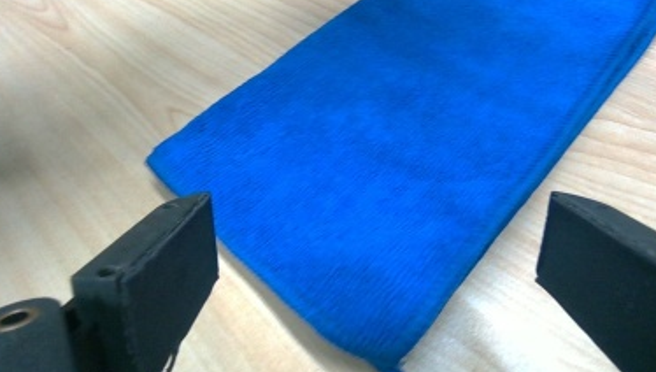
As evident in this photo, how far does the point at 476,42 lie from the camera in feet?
0.688

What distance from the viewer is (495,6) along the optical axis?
0.226 m

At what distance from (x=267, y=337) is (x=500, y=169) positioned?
119 millimetres

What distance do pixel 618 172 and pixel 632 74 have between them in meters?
0.066

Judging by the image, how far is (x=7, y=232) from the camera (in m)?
0.192

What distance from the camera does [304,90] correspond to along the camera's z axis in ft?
0.685

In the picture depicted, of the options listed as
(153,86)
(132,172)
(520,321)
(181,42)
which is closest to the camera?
(520,321)

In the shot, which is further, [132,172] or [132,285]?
[132,172]

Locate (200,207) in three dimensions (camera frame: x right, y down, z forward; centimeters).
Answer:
(-2.9, 0.5, 8.8)

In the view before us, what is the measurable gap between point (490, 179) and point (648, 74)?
11.1 centimetres

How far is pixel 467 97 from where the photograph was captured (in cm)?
18.9

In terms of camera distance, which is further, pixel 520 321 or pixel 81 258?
pixel 81 258

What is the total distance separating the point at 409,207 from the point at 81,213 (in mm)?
158

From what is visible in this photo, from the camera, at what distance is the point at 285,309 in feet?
0.493

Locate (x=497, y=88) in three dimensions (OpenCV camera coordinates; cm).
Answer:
(8.6, -4.9, 18.9)

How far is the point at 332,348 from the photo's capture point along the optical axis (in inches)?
5.50

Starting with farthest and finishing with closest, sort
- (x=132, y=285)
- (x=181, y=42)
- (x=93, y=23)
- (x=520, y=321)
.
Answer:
(x=93, y=23) → (x=181, y=42) → (x=520, y=321) → (x=132, y=285)

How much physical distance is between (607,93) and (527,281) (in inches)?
4.28

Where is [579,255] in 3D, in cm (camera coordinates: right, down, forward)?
(5.4, 1.5, 7.8)

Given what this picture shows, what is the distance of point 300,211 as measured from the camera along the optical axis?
168 millimetres

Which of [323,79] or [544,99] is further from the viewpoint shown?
[323,79]

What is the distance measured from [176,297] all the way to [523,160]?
0.150 metres

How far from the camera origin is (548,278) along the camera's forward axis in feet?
0.295
